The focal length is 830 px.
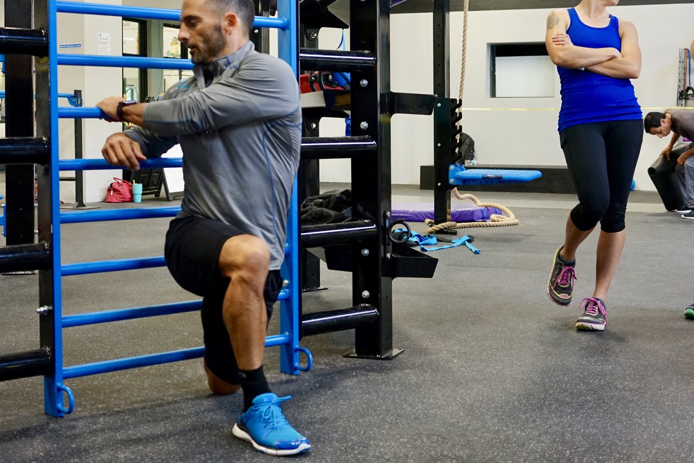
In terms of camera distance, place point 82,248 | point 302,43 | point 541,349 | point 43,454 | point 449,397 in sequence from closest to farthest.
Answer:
point 43,454
point 449,397
point 541,349
point 302,43
point 82,248

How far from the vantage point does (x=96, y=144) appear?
9255 mm

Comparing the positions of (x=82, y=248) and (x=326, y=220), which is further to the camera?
(x=82, y=248)

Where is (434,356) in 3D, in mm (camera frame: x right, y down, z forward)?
(294, 416, 2790)

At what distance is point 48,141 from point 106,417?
73 centimetres

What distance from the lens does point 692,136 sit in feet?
22.2

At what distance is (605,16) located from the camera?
3.13m

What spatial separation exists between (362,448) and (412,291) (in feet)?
6.63

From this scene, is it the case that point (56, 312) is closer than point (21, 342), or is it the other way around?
point (56, 312)

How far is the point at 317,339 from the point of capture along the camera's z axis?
121 inches

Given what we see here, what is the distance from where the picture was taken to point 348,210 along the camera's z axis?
11.0 ft

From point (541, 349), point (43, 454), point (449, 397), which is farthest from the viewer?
point (541, 349)

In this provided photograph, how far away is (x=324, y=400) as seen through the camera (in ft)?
7.65

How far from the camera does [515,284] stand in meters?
4.10

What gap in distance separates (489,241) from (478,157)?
548cm

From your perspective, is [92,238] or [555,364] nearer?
[555,364]

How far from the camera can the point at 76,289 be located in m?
3.98

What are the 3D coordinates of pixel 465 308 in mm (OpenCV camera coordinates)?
(507, 328, 3545)

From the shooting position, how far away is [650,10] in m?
10.2

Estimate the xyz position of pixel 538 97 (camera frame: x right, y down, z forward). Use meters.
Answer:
(2.55, -1.78, 10.87)

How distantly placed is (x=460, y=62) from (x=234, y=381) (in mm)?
8804

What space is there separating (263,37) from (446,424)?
2.27 meters

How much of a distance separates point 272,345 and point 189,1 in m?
1.01
